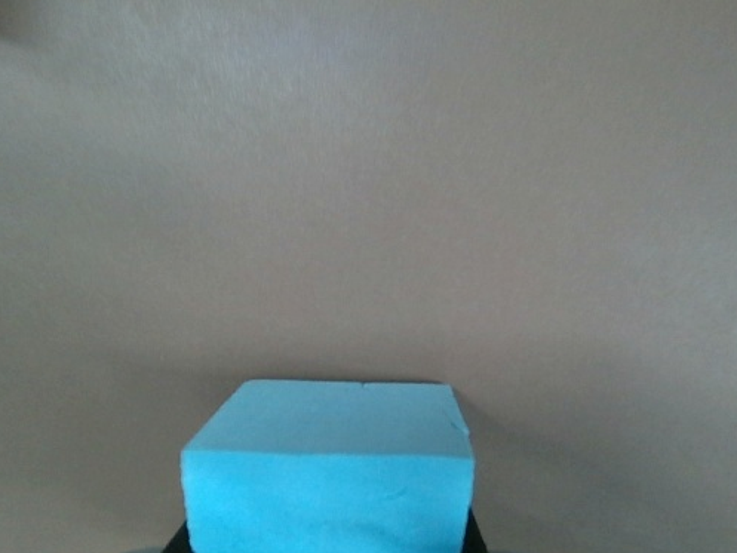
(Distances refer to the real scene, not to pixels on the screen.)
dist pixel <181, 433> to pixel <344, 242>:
8.1 centimetres
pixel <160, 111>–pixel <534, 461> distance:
15.7 centimetres
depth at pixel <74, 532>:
18.6 centimetres
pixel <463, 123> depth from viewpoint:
17.1 centimetres
